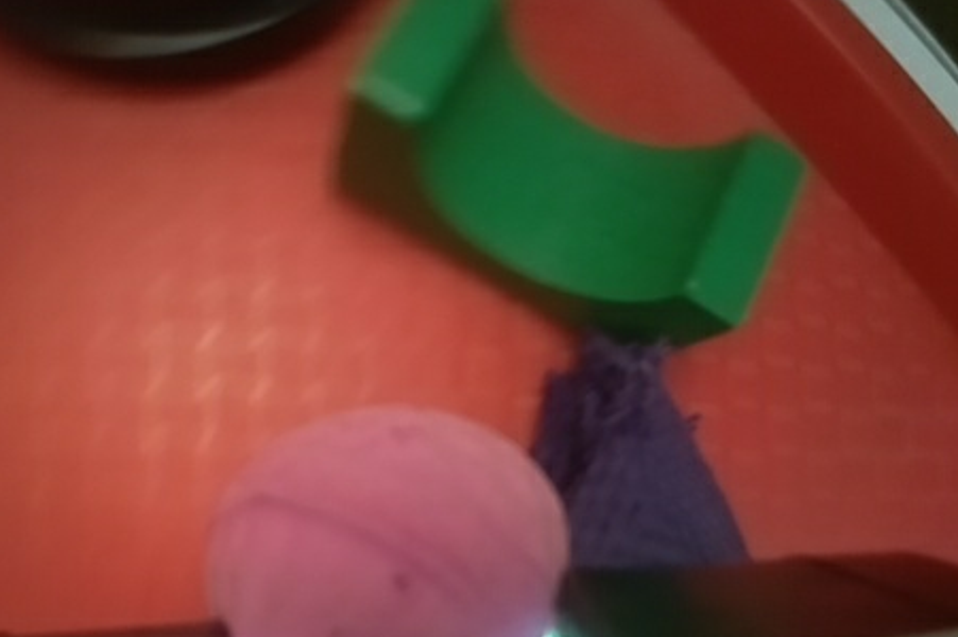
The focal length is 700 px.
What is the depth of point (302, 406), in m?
0.115
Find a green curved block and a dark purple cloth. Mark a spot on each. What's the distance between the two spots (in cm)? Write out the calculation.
Green curved block: pixel (638, 238), depth ≈ 10.5 cm
Dark purple cloth: pixel (614, 444), depth ≈ 10.4 cm
Gap in the image plane ≈ 3.1 cm
Depth gap = 10.5 - 10.4 = 0.1 cm
Total distance = sqrt(gap in the image plane^2 + depth gap^2) = sqrt(3.1^2 + 0.1^2) = 3.1 cm
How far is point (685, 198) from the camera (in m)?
0.103
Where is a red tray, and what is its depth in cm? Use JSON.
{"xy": [54, 291], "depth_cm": 11.2}
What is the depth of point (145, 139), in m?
0.115
